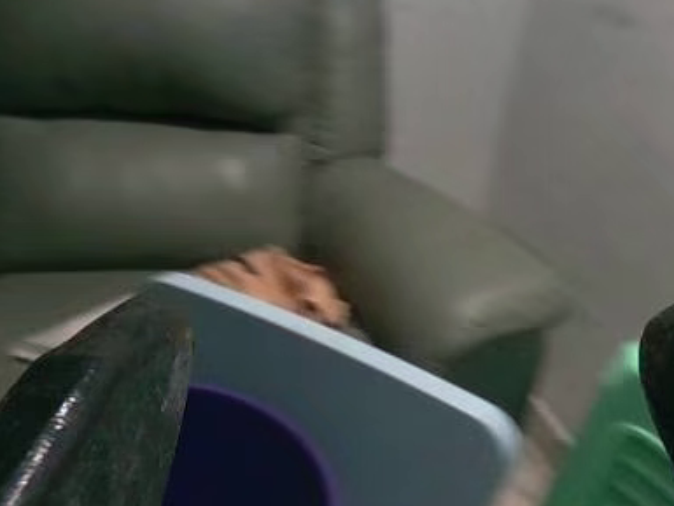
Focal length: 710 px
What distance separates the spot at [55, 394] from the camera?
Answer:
69 mm
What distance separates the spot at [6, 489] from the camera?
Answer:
58 mm
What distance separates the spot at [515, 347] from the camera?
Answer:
852 mm
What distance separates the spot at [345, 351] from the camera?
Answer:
564 mm
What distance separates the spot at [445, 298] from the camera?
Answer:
863 mm
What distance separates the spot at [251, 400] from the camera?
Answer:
568 mm
